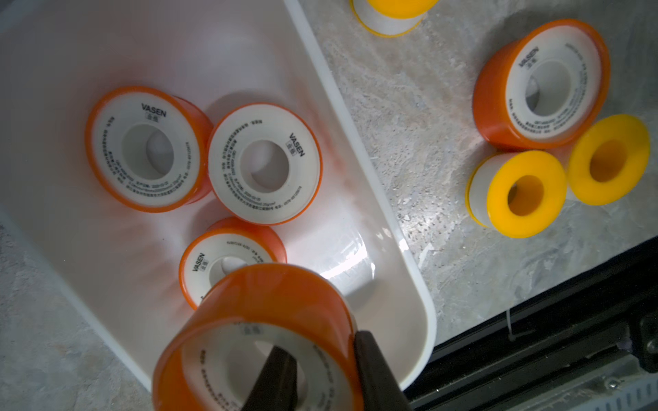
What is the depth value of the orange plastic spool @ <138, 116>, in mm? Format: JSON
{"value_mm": 137}

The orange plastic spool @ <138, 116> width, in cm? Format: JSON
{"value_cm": 7.2}

